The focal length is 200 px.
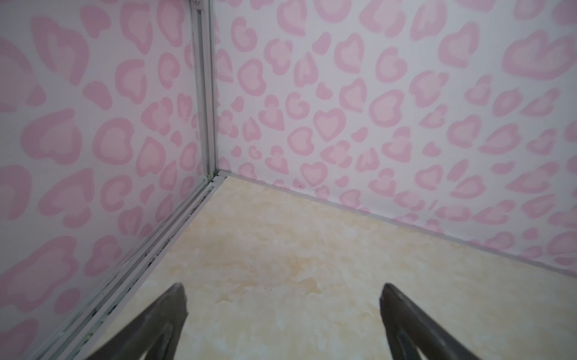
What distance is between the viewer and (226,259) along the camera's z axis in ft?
1.232

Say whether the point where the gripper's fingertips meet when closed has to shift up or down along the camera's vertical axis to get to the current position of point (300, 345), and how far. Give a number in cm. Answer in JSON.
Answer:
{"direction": "down", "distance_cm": 17.3}

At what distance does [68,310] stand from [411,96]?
688 mm

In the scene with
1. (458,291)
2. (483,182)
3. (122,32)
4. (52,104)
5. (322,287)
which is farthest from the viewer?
(483,182)

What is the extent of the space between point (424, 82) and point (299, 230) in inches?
14.81

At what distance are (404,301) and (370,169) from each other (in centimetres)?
46.3

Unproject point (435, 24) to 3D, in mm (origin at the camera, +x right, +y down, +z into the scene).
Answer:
(267, -251, 348)

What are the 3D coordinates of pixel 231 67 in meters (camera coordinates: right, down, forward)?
(-0.111, -0.238, 0.459)

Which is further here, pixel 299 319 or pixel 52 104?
pixel 299 319

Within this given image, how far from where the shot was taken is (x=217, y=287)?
1.098ft

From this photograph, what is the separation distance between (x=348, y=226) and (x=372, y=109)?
25.6cm

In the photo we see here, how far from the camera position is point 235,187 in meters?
0.536

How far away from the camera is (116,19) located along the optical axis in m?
0.274

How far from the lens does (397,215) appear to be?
0.548m

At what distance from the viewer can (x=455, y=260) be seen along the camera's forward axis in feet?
1.499

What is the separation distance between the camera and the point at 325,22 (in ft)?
1.246

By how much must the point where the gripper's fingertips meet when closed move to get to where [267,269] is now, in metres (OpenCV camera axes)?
(-0.023, 0.105, 0.279)

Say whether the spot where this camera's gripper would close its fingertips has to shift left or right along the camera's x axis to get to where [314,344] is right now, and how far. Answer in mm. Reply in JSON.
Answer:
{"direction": "right", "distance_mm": 50}

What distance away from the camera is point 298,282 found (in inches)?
14.25

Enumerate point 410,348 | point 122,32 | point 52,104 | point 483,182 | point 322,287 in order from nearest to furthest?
point 410,348, point 52,104, point 122,32, point 322,287, point 483,182

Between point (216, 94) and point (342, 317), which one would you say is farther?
point (216, 94)

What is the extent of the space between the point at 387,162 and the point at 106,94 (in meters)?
0.545

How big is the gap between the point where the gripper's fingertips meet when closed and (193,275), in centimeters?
30.7

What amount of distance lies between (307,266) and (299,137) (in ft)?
0.918

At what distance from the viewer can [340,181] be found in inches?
21.17

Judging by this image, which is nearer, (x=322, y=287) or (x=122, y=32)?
(x=122, y=32)

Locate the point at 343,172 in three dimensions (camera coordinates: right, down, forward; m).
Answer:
(0.162, -0.018, 0.524)
